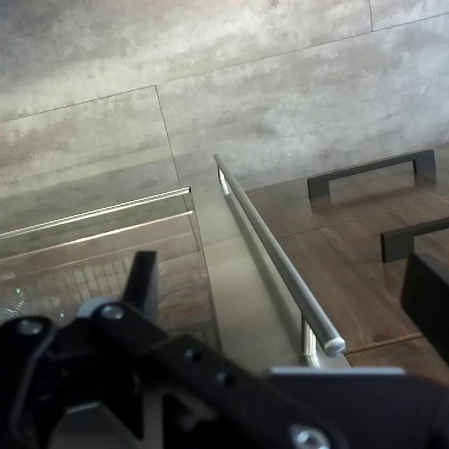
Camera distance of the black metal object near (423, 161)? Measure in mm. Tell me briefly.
The black metal object near (423, 161) sits 788 millimeters from the camera.

